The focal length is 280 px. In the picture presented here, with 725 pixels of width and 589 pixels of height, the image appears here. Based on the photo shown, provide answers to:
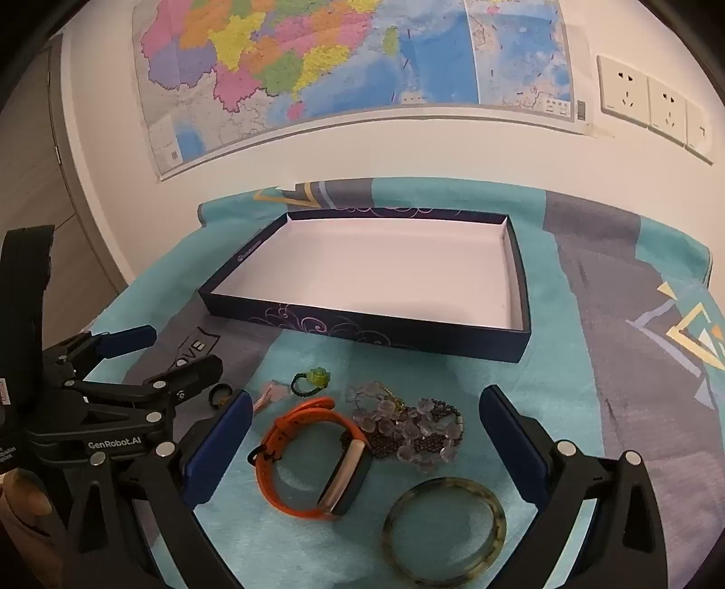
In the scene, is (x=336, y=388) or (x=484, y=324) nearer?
(x=336, y=388)

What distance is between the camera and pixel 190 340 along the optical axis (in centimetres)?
24.5

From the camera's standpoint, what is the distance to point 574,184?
0.28 meters

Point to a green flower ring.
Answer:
[311, 378]

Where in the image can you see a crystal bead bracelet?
[408,428]

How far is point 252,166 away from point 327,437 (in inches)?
19.83

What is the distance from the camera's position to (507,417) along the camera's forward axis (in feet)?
0.27

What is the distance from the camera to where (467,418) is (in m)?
0.15

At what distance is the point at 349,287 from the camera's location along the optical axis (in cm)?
26.3

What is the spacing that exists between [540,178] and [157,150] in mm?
851

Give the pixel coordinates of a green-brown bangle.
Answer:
(444, 530)

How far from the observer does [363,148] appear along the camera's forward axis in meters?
0.37

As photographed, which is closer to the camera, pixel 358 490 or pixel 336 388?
pixel 358 490

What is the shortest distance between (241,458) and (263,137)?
0.49 m

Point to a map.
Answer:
(317, 68)

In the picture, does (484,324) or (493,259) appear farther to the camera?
(493,259)

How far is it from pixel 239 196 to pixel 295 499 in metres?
0.55

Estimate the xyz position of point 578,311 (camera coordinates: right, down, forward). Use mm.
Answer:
(189, -2, 192)

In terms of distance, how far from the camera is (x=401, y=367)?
0.619 ft

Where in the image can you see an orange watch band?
(290, 453)

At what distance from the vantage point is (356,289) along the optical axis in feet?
0.85

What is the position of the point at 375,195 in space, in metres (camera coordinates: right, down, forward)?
(0.017, -0.178, 0.394)
